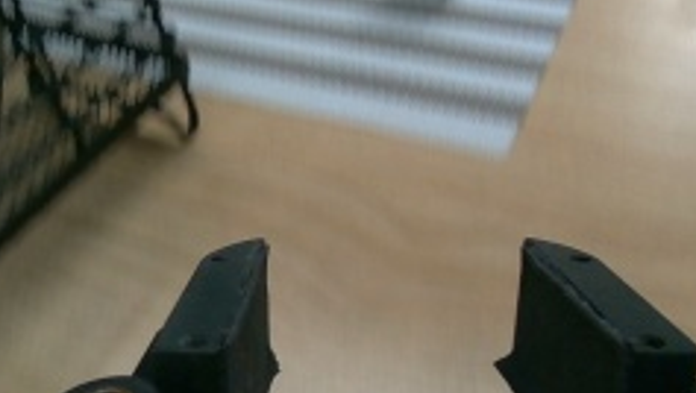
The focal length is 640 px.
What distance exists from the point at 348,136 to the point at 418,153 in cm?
2.3

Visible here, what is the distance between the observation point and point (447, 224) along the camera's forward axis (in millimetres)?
172

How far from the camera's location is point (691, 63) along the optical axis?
0.677ft

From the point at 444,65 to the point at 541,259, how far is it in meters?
0.136

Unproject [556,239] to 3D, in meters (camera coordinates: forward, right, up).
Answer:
(0.165, 0.054, -0.011)

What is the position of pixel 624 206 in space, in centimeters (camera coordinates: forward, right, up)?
(17.0, 7.3, -0.3)

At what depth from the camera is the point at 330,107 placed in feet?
0.689

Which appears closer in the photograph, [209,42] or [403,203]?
[403,203]

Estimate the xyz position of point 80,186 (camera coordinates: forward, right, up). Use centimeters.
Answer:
(19.8, -8.3, 0.3)

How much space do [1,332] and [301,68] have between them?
0.126 meters

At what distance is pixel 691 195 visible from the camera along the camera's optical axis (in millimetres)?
170

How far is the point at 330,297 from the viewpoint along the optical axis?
160mm

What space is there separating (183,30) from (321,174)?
101mm

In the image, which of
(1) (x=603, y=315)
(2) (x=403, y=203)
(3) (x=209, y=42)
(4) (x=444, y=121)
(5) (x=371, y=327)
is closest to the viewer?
(1) (x=603, y=315)

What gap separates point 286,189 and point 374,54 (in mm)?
67

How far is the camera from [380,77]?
218 mm

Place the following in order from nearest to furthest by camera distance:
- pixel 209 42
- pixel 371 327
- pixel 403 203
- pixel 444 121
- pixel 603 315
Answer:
pixel 603 315
pixel 371 327
pixel 403 203
pixel 444 121
pixel 209 42

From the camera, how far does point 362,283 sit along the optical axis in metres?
0.162

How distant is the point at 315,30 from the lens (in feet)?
0.791

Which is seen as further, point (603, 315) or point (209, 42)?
point (209, 42)

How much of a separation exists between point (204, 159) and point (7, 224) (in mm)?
65

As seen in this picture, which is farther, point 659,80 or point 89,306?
point 659,80

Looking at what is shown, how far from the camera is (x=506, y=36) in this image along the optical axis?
0.740 ft
